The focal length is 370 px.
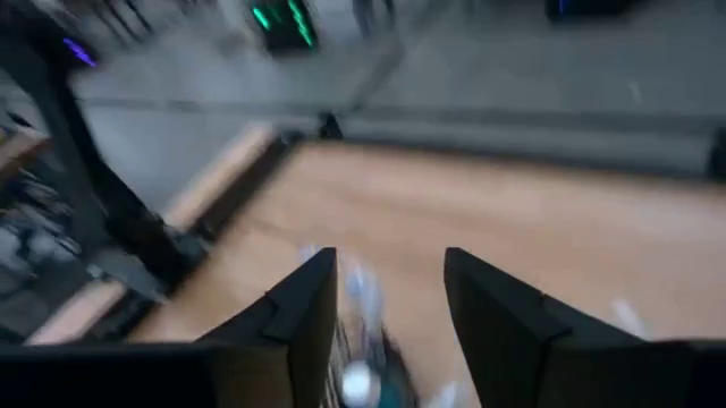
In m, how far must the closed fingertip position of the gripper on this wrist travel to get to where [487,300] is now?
0.03

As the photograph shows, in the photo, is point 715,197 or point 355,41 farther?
point 355,41

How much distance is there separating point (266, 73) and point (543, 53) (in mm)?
2364

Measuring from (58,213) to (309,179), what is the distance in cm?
225.1

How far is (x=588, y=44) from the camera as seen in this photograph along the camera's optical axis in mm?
2285

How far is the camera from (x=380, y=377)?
0.28 meters

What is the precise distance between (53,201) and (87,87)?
355.7cm

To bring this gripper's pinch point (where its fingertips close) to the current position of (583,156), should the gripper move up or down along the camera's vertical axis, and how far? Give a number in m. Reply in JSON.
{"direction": "up", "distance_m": 0.084}

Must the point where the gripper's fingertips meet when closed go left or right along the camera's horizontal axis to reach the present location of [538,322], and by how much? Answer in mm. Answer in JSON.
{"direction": "right", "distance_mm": 21}

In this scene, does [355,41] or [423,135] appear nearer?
[423,135]

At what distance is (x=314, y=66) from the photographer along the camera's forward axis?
3.25 m

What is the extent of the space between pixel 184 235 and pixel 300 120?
2.11 meters

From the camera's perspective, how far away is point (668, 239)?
1.384 ft

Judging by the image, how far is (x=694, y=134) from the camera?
1.59 meters

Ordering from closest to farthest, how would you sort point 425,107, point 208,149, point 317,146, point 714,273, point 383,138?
1. point 714,273
2. point 383,138
3. point 317,146
4. point 425,107
5. point 208,149

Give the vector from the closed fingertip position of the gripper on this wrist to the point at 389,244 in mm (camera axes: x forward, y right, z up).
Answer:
(429, 31, -44)

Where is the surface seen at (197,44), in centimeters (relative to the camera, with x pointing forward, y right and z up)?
(472.0, -210.7, 202.2)

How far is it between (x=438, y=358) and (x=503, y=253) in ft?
0.52

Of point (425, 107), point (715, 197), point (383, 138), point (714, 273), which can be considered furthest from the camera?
point (425, 107)

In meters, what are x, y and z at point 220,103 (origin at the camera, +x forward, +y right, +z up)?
(3.257, -1.248, 0.867)

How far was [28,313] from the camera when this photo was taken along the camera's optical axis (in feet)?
5.54

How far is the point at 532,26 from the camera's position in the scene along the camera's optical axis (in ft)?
8.67

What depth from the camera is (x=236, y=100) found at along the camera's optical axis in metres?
3.22

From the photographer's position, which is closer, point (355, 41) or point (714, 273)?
point (714, 273)

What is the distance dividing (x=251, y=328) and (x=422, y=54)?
304.1cm

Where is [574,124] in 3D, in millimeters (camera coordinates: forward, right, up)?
(1849, 1077, 391)

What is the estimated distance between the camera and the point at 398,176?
0.64m
